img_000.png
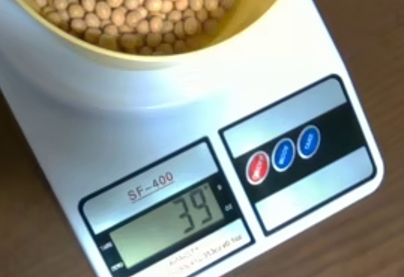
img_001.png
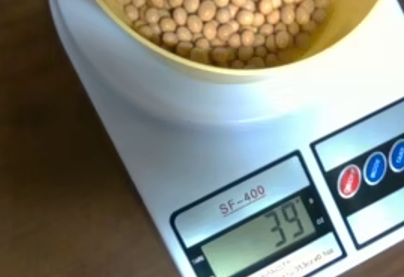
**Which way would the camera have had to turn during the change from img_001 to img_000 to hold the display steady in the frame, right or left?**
left

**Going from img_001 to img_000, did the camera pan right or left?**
right

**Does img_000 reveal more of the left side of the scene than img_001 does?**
no

